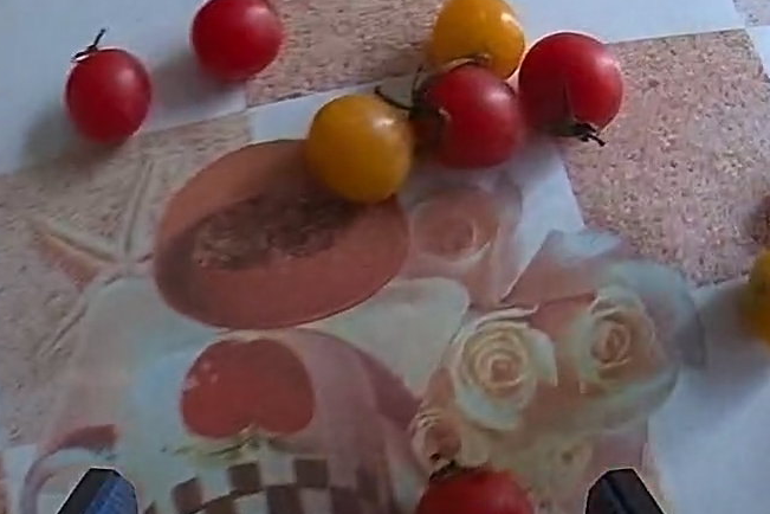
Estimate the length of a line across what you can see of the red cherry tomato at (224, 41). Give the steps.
Actual size ≈ 2.0 cm
Edges: (197, 60), (273, 9)
Size in pixels = sqrt((273 - 197)^2 + (60 - 9)^2) = 92 px
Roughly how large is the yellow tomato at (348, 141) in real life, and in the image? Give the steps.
Actual size ≈ 2.1 cm
Edges: (311, 122), (408, 171)
Size in pixels = sqrt((408 - 311)^2 + (171 - 122)^2) = 109 px
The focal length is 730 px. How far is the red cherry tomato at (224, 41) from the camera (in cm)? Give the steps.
Distance from the camera = focal length * actual size / size in pixels = 730 * 2.0 / 92 = 15.9 cm
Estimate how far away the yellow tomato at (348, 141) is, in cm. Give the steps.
Distance from the camera = focal length * actual size / size in pixels = 730 * 2.1 / 109 = 14.1 cm
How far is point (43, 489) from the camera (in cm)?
13.5
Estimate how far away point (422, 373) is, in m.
0.142
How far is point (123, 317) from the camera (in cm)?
14.5
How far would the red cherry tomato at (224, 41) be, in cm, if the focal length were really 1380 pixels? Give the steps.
Distance from the camera = focal length * actual size / size in pixels = 1380 * 2.0 / 92 = 30.0 cm
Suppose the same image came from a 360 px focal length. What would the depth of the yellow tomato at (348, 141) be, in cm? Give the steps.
Distance from the camera = focal length * actual size / size in pixels = 360 * 2.1 / 109 = 6.9 cm
